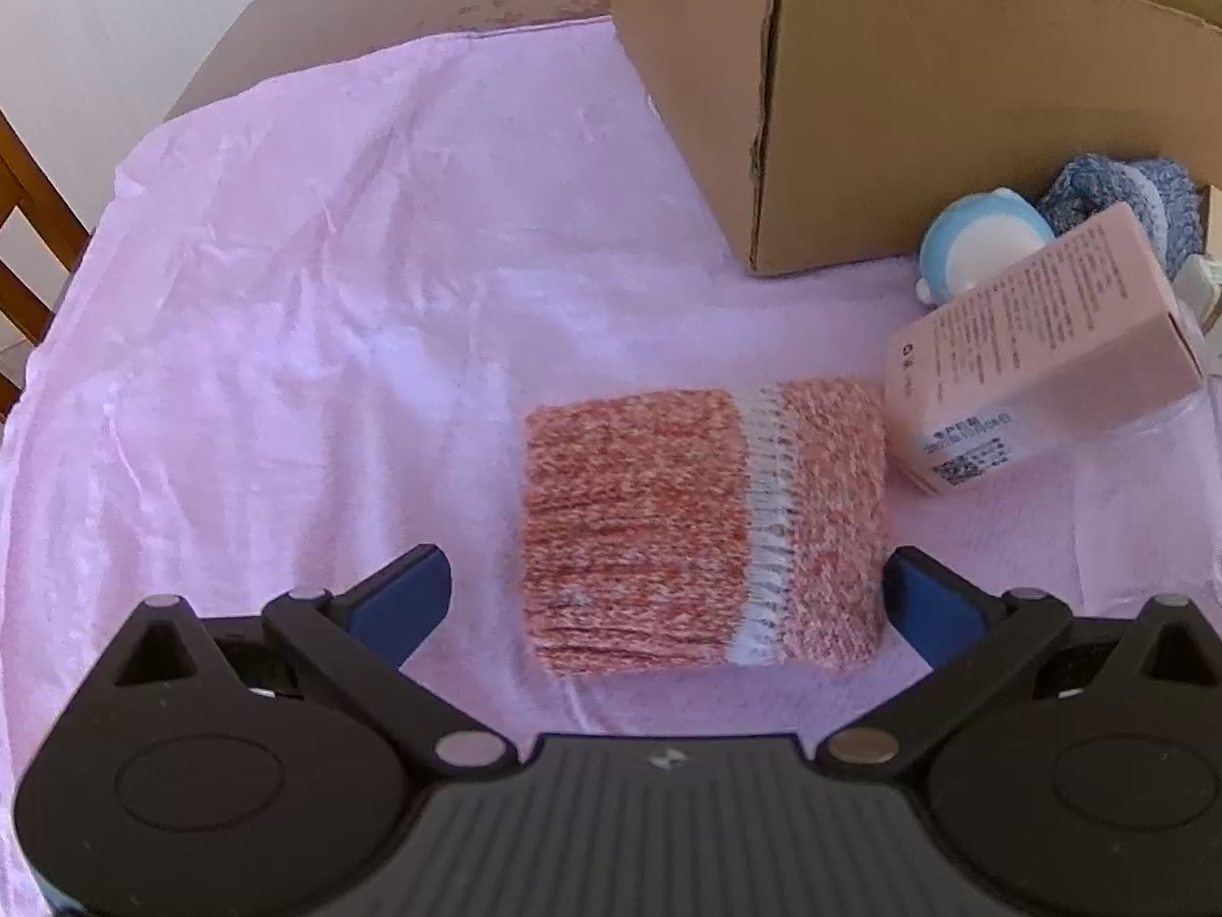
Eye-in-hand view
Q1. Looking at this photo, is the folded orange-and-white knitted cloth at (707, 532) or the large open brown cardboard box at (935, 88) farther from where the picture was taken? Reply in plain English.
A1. When the folded orange-and-white knitted cloth at (707, 532) and the large open brown cardboard box at (935, 88) are compared by camera distance, the farther is the large open brown cardboard box.

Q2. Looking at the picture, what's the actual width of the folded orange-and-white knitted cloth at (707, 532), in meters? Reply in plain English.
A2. The true width of the folded orange-and-white knitted cloth at (707, 532) is 0.076 m.

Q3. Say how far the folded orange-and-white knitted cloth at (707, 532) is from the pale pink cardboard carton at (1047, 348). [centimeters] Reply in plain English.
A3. distance from the folded orange-and-white knitted cloth at (707, 532) to the pale pink cardboard carton at (1047, 348) is roughly 8.2 cm

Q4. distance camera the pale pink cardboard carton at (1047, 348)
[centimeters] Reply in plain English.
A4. The range from the camera to the pale pink cardboard carton at (1047, 348) is 12.5 cm.

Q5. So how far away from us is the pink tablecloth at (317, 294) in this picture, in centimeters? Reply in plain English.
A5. The z-distance from the camera to the pink tablecloth at (317, 294) is 21.0 cm.

